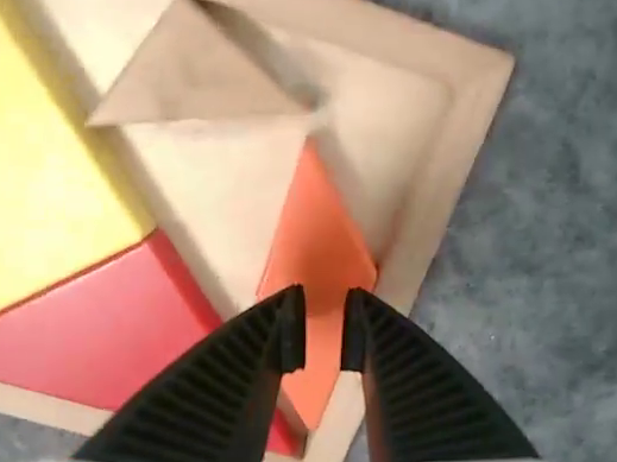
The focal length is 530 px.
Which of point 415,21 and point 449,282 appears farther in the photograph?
point 449,282

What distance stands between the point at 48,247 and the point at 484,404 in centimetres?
9.6

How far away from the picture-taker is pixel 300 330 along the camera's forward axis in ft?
0.388

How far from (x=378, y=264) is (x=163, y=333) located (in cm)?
5.3

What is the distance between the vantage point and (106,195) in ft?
0.384

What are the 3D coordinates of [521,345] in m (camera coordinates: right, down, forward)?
(0.055, 0.030, 0.137)

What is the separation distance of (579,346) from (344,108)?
0.284ft

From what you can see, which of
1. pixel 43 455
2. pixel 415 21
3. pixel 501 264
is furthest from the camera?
pixel 43 455

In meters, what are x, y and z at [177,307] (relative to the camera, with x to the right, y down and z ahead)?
(-0.030, 0.017, 0.125)

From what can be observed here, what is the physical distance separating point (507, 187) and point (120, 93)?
0.088 metres

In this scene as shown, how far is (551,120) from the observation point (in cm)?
11.7

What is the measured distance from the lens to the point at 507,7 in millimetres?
109

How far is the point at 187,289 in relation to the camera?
12.5 centimetres

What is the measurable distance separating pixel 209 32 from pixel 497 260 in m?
0.084

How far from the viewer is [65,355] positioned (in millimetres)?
131

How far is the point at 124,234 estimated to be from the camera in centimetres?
12.0

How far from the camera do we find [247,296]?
0.131 m

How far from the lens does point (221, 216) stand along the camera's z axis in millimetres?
125

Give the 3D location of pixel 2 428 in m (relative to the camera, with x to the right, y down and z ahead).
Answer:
(-0.083, 0.054, 0.153)

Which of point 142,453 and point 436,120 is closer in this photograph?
point 142,453

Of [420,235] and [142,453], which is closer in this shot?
[142,453]

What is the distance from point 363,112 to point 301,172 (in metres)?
0.019

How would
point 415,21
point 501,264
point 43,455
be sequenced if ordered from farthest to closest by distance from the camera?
1. point 43,455
2. point 501,264
3. point 415,21
